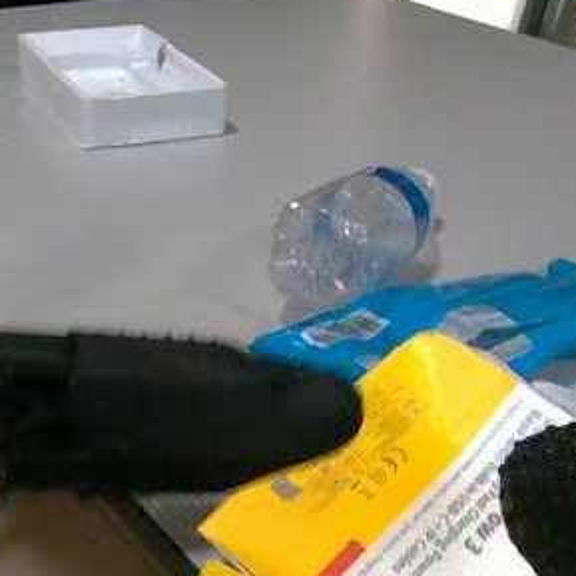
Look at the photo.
Which edge of the image, left or right, should be trimmed inward to remove the bottle near (351, 236) while keeping the blue packet near (533, 319)?
Answer: left
If you guide a person facing the camera toward the blue packet near (533, 319) by clock directions, with 12 straight ahead, is it closer to 3 o'clock or 9 o'clock?
Answer: 9 o'clock
